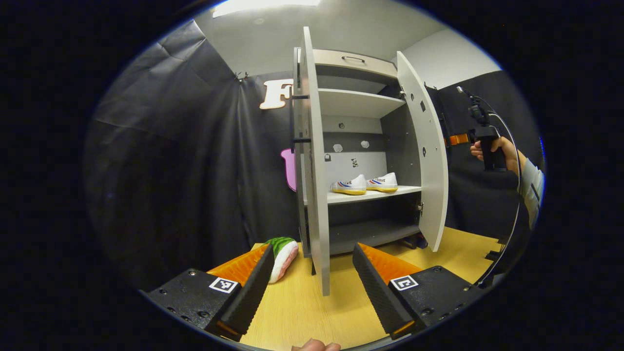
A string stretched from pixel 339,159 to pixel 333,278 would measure 62 cm.
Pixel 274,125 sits 96 cm from the camera.
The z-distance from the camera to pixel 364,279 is 10 cm.
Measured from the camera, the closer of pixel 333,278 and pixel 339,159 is pixel 333,278.
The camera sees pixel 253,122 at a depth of 94 cm.
